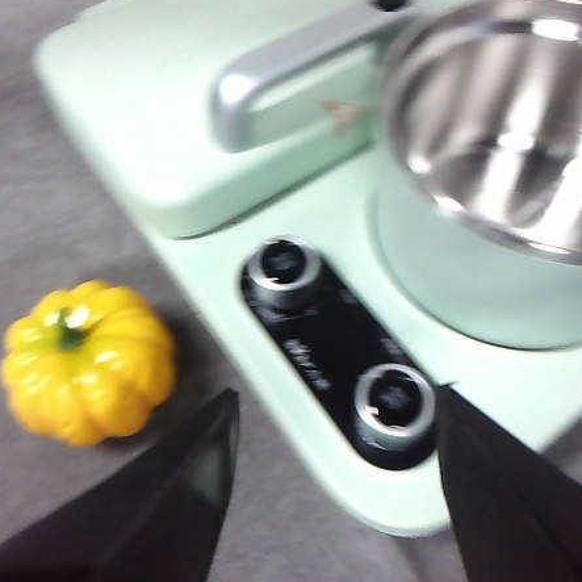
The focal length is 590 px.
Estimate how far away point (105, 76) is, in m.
0.34
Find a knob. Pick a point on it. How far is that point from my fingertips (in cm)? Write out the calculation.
Where the fingertips would meet: pixel (339, 407), depth ≈ 12.3 cm
Knob: pixel (285, 269), depth ≈ 29.1 cm
Forward = object depth − fingertip depth = 29.1 − 12.3 = 16.8 cm
Right of the fingertips ≈ -2.5 cm
Down from the fingertips ≈ -2.7 cm
Total distance = √(forward² + right² + down²) = √(16.8² + (-2.5)² + (-2.7)²) = 17.2 cm
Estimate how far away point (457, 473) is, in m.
0.10
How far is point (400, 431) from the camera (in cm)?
25.3
